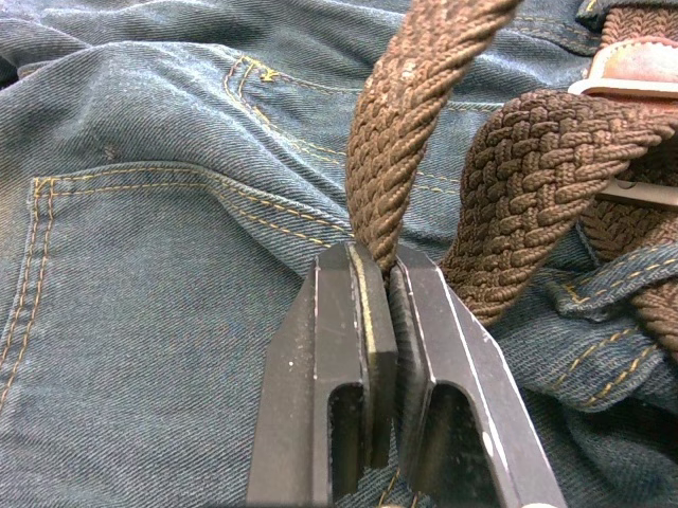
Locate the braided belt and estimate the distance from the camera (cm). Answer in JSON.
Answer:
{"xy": [409, 116], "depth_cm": 7.4}

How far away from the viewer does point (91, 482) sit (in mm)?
110

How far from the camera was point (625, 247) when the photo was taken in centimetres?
10.3

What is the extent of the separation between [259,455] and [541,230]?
2.66 inches

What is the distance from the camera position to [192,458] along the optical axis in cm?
10.8

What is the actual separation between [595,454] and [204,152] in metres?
0.137

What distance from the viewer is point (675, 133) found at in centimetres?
8.3

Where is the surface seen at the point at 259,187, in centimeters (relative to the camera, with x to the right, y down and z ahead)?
(-2.5, -2.0, 13.1)

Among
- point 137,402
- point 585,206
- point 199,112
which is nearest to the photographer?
point 585,206

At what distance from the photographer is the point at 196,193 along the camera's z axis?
0.144 m

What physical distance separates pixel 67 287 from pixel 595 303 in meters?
0.159

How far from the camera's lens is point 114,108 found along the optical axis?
15.4cm

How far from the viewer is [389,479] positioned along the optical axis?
0.319ft

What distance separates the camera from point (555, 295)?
0.334ft

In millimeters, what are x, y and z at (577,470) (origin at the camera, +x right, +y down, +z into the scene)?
(56, 51, 95)

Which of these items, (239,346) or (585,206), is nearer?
(585,206)
